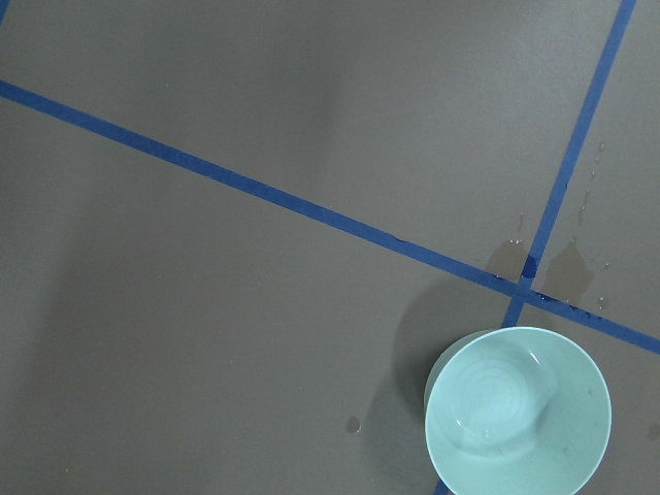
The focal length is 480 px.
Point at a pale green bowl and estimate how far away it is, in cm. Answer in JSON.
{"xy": [519, 411], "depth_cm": 33.6}
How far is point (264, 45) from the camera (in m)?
0.323
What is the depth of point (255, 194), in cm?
32.7
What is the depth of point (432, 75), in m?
0.329
